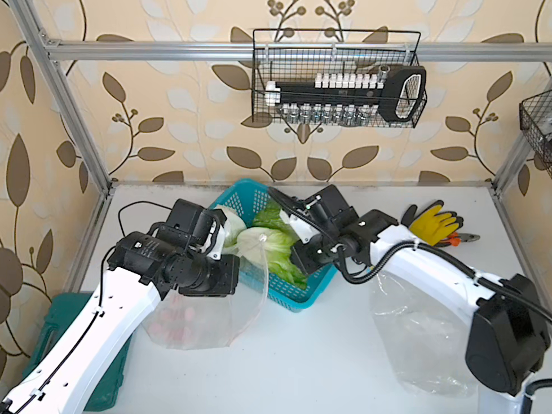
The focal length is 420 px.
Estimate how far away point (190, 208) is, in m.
0.58
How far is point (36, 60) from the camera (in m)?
0.94
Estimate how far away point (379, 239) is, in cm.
61.5
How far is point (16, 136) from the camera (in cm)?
87.9
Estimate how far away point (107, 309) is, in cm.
47.0
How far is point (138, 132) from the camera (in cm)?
113.2
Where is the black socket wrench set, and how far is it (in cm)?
(393, 94), 85.5 cm
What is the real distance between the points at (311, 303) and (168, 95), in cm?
62.1
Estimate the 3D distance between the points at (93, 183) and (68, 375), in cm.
92.0
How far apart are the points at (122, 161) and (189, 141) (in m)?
0.23
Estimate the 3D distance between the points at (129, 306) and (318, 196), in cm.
34.7
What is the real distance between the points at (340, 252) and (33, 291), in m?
0.72
